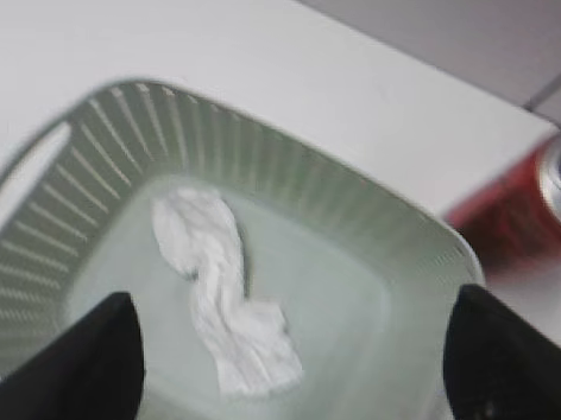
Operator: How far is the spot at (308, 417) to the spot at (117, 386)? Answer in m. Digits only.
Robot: 0.254
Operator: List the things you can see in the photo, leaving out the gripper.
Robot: A pale green basket, a crumpled white tissue-like item and a red can-like object are on a white surface.
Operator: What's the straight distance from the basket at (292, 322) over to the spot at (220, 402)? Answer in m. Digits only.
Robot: 0.062
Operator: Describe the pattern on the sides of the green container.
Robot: Its sides have a row of narrow, evenly spaced vertical slats or ribs.
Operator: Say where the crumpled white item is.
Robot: It is lying inside the pale green basket.
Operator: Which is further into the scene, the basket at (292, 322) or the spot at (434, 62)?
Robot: spot at (434, 62)
